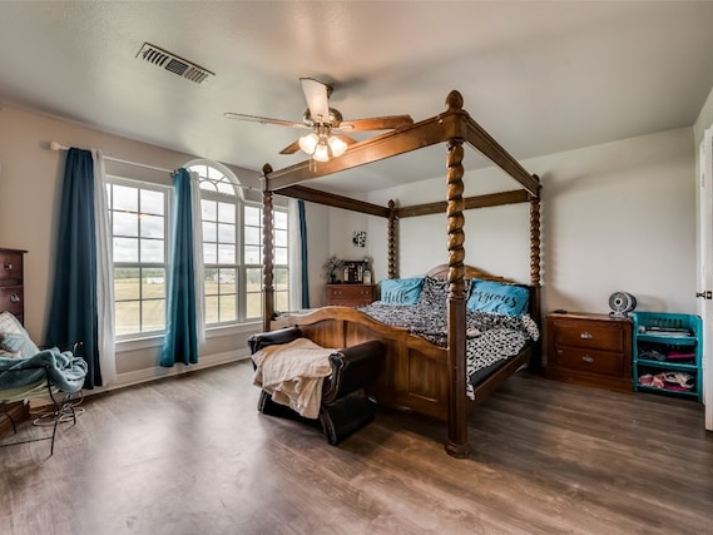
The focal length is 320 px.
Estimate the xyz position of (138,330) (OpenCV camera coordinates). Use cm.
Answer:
(-237, 68, 361)

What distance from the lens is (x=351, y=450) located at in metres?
2.12

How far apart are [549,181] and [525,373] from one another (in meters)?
2.26

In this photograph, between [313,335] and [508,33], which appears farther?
[313,335]

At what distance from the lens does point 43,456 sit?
2.11 meters

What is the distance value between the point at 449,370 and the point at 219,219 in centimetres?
347

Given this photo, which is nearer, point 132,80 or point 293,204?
point 132,80

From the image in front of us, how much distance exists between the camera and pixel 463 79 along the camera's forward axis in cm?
231

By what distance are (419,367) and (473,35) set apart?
2146 mm

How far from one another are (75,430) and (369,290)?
364 centimetres

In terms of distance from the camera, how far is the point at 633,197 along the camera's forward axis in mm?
3307

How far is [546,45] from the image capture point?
1946 millimetres

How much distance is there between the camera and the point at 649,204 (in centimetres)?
323

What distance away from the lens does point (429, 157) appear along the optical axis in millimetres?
3926

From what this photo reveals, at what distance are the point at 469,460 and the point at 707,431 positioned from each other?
1.80m

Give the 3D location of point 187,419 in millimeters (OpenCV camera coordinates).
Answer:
(-1337, 1203, 2614)

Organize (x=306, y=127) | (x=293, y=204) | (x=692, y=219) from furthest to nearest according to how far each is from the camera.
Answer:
(x=293, y=204) → (x=692, y=219) → (x=306, y=127)

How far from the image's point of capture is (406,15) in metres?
1.72

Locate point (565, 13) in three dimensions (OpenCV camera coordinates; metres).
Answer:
(1.11, -1.35, 1.69)

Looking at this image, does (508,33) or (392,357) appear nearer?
(508,33)

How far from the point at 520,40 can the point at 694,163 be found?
101 inches

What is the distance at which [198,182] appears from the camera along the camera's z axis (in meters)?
3.87

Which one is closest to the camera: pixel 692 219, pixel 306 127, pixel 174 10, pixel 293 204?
pixel 174 10
